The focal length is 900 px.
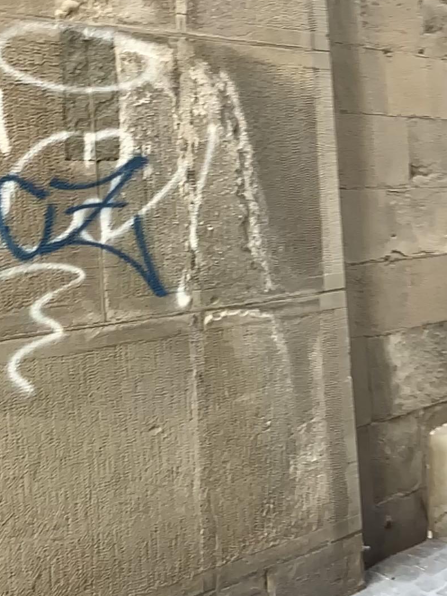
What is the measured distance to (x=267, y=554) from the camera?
3.18 meters

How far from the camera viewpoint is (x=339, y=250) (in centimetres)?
342

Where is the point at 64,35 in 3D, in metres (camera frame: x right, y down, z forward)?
(-0.46, -0.76, 2.59)

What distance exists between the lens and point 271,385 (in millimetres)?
3165

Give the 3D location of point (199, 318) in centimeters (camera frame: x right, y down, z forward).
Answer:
(-8, 6, 295)

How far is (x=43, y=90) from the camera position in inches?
101

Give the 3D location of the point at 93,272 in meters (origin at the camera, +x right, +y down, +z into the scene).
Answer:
(-0.38, -0.08, 2.69)

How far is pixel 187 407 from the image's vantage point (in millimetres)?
2935

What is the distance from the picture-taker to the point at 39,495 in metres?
2.63

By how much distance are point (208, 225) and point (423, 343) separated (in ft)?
4.55

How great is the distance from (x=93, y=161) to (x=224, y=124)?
1.72ft

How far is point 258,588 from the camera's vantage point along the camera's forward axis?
10.4ft

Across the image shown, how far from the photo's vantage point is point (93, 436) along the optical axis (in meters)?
2.72

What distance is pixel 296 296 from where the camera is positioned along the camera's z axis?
3.23 meters
